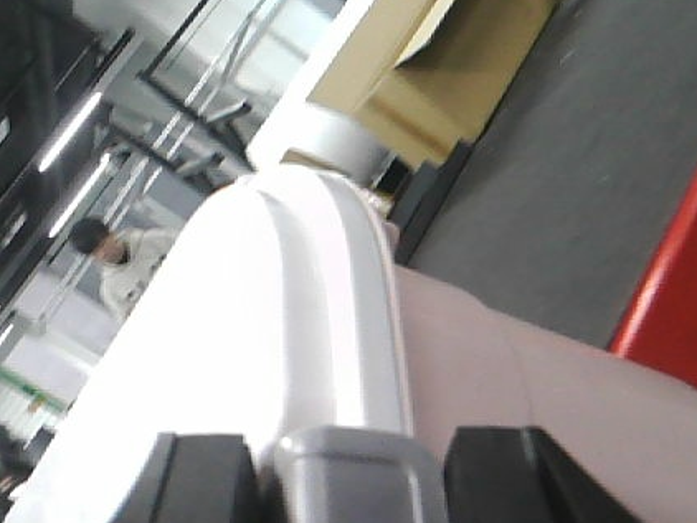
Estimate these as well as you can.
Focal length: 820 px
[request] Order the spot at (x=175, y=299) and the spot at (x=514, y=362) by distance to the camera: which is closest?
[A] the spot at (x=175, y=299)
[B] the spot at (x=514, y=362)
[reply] B
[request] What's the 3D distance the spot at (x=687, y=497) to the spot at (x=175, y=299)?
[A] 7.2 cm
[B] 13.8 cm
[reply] B
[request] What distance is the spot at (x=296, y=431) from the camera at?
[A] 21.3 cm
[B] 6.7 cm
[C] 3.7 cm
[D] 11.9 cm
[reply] D
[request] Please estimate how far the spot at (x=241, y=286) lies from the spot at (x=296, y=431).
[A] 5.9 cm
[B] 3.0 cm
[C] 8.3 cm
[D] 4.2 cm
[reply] A
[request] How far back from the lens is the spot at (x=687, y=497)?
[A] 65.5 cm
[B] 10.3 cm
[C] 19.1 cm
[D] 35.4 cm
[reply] C
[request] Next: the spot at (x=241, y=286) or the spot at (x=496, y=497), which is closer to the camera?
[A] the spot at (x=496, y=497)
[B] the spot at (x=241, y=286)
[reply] A
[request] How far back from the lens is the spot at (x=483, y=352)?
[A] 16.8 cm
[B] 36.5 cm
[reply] A
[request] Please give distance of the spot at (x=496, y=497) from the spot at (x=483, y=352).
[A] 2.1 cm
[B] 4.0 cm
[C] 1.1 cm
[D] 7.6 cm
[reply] D
